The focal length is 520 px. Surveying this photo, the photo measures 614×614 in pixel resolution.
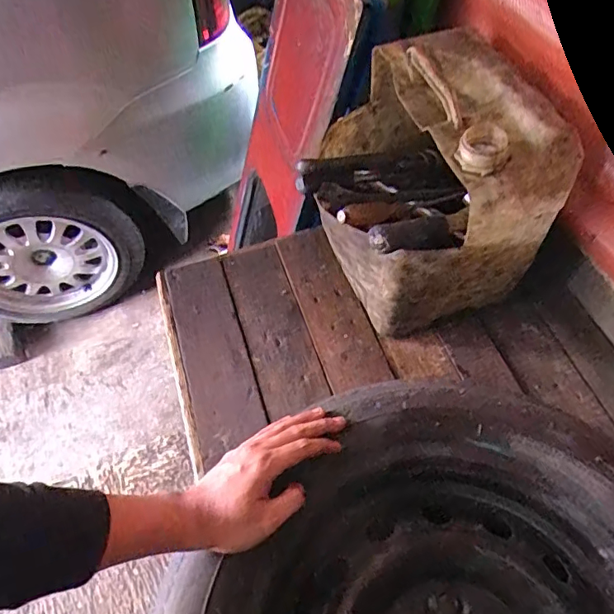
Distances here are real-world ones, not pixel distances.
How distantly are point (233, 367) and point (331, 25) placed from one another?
1.791ft

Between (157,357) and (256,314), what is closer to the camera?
(256,314)

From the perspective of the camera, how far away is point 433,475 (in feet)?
1.746

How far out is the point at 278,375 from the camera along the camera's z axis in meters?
0.768

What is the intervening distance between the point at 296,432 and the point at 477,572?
222mm

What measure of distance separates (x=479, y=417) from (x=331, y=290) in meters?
0.365

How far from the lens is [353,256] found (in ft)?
2.357

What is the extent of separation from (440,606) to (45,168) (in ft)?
4.124

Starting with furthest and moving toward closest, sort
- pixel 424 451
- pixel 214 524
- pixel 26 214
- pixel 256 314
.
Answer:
pixel 26 214
pixel 256 314
pixel 424 451
pixel 214 524

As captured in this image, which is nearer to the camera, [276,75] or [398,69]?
[398,69]

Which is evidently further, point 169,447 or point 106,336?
point 106,336

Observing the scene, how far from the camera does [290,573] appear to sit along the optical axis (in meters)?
0.484

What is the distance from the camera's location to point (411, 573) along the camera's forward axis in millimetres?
509

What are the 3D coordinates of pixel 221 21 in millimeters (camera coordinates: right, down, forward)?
(-203, -681, 1248)

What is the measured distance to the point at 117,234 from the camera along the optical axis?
151.1 cm

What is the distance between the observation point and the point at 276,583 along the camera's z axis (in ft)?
1.562

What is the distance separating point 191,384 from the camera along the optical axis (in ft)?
2.482

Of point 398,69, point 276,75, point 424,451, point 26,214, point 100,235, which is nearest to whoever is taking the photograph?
point 424,451

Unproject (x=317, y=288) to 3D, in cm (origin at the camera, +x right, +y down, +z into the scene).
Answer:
(1.7, -3.0, 84.7)

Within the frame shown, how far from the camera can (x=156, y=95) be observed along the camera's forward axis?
4.314 ft

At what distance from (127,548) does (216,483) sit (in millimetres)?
92

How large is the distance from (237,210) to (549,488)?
3.512 ft

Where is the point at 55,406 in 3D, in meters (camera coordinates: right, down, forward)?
(-0.743, 0.294, 1.549)
